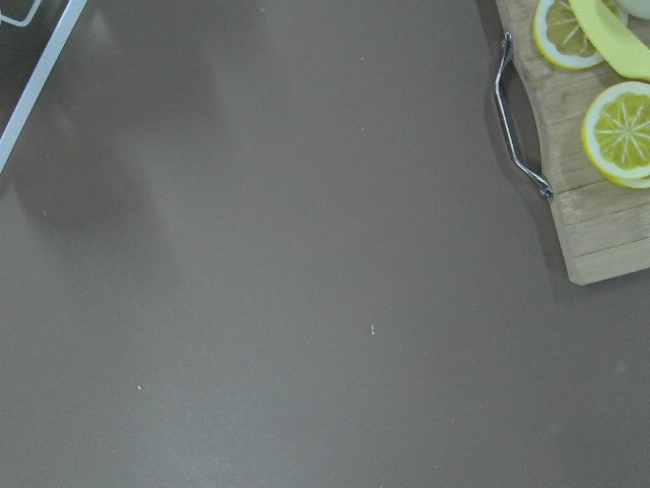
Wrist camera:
distance from camera to the surface at (118, 32) (cm) = 34
depth to the surface at (26, 427) (cm) = 38
the surface at (40, 447) distance to camera (cm) = 38
